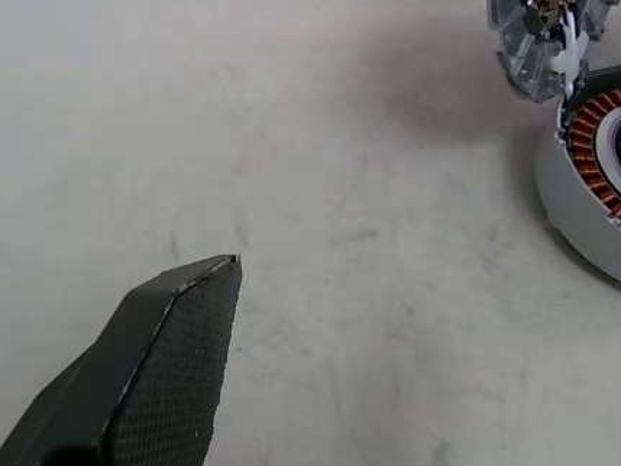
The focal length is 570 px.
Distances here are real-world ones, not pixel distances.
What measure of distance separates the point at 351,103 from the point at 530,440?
0.126 metres

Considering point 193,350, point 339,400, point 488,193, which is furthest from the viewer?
point 488,193

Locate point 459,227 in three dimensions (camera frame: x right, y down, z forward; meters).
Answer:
(0.048, -0.002, 0.179)

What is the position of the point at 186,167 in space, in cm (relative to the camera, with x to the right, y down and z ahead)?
(-4.0, -2.1, 18.7)

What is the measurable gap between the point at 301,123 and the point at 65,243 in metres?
0.084

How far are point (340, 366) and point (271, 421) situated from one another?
0.023 metres

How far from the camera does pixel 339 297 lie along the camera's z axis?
6.50 inches

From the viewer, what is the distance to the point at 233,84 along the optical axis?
20.6 cm

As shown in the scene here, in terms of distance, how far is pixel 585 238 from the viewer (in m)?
0.159

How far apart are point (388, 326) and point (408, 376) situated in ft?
0.051

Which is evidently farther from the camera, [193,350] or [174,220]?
[174,220]

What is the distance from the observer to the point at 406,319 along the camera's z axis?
0.162 metres

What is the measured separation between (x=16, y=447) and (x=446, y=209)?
146 millimetres

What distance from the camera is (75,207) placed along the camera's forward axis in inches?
6.98

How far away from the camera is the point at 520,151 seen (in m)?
0.194

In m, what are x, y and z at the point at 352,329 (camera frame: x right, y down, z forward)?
(0.012, 0.027, 0.160)

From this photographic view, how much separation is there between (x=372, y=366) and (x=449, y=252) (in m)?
0.045

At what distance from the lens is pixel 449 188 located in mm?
187

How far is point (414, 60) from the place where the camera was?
0.218 metres

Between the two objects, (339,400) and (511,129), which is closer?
(339,400)

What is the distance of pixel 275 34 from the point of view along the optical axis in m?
0.220

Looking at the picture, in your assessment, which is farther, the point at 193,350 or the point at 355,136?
the point at 355,136

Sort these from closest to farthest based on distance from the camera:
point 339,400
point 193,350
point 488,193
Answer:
1. point 193,350
2. point 339,400
3. point 488,193
